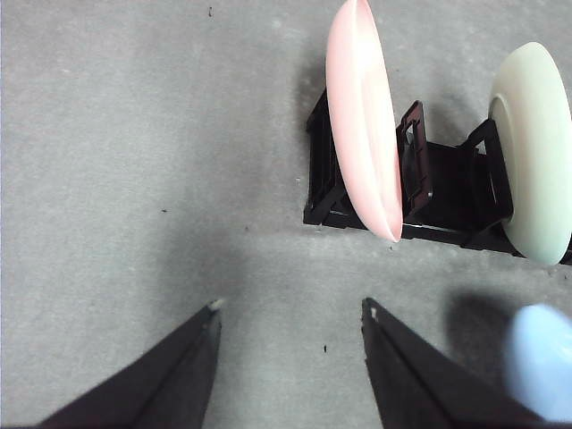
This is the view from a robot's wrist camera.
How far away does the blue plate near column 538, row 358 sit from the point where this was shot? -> 33.6 cm
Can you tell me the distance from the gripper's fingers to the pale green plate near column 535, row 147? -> 25.8 cm
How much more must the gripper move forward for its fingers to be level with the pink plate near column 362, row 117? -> 15.0 cm
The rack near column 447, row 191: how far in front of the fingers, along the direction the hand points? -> 30.8 cm
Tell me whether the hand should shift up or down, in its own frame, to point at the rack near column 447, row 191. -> down
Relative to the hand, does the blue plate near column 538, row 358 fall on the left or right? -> right
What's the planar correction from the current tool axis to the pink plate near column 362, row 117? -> 4.2 cm to the right, 4.0 cm up
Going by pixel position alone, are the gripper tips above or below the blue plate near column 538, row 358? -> above
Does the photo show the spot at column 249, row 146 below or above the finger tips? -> above
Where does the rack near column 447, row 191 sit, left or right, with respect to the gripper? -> right
